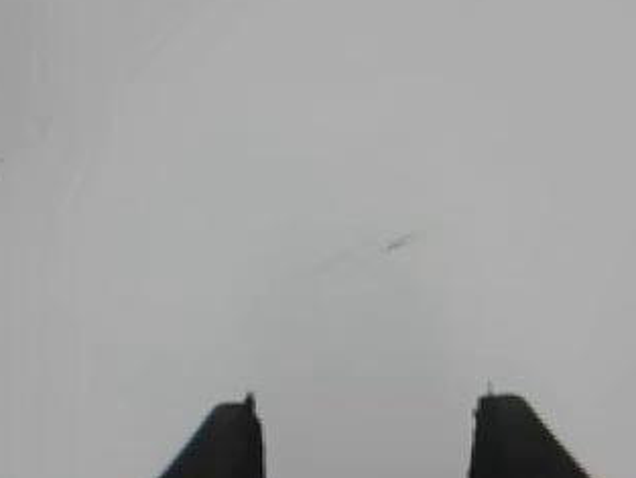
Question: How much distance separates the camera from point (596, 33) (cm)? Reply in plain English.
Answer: The depth of point (596, 33) is 44.7 cm.

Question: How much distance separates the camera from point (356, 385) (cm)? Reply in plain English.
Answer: The depth of point (356, 385) is 35.1 cm.

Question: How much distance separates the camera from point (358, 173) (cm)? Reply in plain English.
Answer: The depth of point (358, 173) is 40.5 cm.

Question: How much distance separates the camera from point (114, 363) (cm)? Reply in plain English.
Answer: The depth of point (114, 363) is 36.0 cm.

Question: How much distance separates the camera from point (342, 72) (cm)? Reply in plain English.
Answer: The depth of point (342, 72) is 43.8 cm.

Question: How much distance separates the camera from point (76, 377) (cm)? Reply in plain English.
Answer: The depth of point (76, 377) is 35.7 cm.

